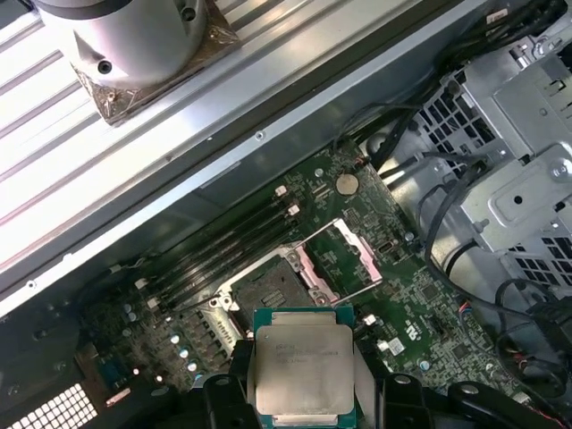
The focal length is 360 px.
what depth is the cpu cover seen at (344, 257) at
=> Roughly 32.3cm
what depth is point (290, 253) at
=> Roughly 31.8cm
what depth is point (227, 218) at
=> Roughly 32.6cm
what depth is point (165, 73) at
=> Roughly 34.5cm
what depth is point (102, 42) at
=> Roughly 29.4cm
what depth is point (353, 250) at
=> Roughly 32.3cm
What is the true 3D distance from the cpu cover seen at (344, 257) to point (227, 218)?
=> Roughly 11.3cm
